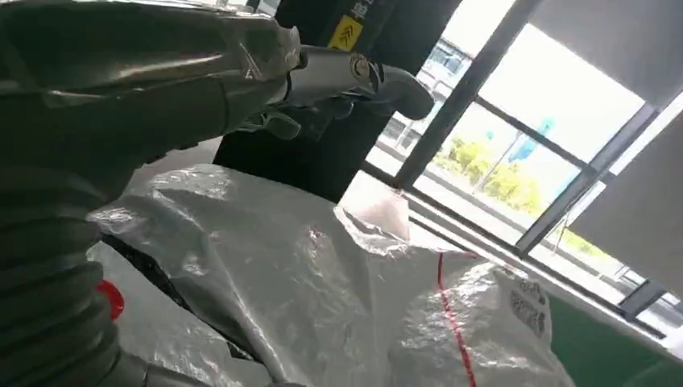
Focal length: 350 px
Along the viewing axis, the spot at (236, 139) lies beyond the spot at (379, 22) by 0.059 meters.
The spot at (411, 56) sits 0.337 meters from the camera.
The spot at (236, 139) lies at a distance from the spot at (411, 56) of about 0.207 meters.
